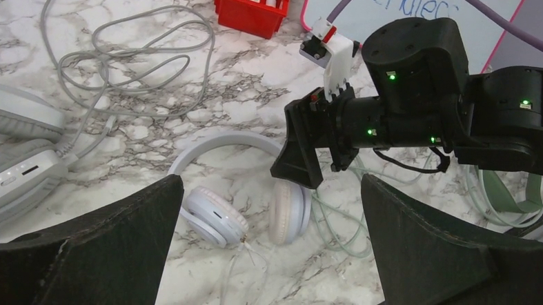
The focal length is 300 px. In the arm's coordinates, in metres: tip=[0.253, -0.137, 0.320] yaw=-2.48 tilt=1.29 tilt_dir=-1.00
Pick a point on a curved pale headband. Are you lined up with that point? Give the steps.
Curved pale headband: pixel (232, 137)
Spot straight below the gripper: (220, 232)
Gap right in the picture: about 0.013 m
Gap up in the picture: about 0.152 m
Picture right, in the arm's axes = (cos(yaw), sin(yaw)) = (cos(-2.48), sin(-2.48)) = (-0.789, -0.614)
Picture up, in the arm's axes = (-sin(yaw), cos(yaw)) = (0.614, -0.789)
Move = gap right * picture right + gap up * picture up = 0.013 * (-0.789, -0.614) + 0.152 * (0.614, -0.789) = (0.083, -0.128) m
New position = tip + move = (0.253, -0.137) + (0.083, -0.128) = (0.336, -0.265) m
Length of the move = sqrt(0.083^2 + (-0.128)^2) = 0.153 m
Lined up (within 0.02 m)? 0.153 >= 0.02, so no
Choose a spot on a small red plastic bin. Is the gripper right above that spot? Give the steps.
Small red plastic bin: pixel (247, 15)
Spot straight below the gripper: (220, 232)
Gap right in the picture: about 0.019 m
Gap up in the picture: about 0.365 m
Picture right, in the arm's axes = (cos(yaw), sin(yaw)) = (cos(-2.48), sin(-2.48)) = (-0.789, -0.614)
Picture up, in the arm's axes = (-sin(yaw), cos(yaw)) = (0.614, -0.789)
Move = gap right * picture right + gap up * picture up = 0.019 * (-0.789, -0.614) + 0.365 * (0.614, -0.789) = (0.209, -0.300) m
New position = tip + move = (0.253, -0.137) + (0.209, -0.300) = (0.462, -0.437) m
Length of the move = sqrt(0.209^2 + (-0.300)^2) = 0.366 m
Lined up (within 0.02 m)? 0.366 >= 0.02, so no
